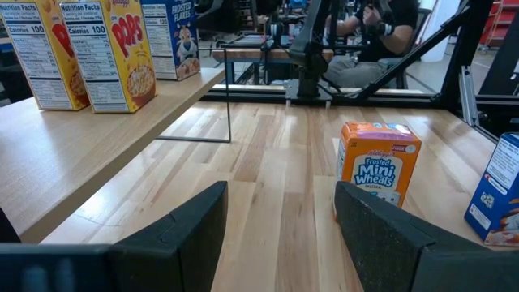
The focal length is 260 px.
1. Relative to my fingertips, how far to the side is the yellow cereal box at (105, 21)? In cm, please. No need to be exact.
left by 15 cm
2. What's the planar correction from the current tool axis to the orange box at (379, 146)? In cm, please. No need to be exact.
right by 11 cm; down by 4 cm
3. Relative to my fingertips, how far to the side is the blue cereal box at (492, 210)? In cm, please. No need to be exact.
right by 24 cm
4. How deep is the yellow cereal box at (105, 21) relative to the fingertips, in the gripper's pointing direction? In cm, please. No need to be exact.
roughly 15 cm
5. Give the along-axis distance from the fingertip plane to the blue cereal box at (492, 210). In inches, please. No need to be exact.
roughly 6 in
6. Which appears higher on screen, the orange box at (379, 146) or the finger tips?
the orange box at (379, 146)
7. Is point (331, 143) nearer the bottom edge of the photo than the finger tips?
no
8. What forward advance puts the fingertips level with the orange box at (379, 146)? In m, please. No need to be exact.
roughly 0.16 m
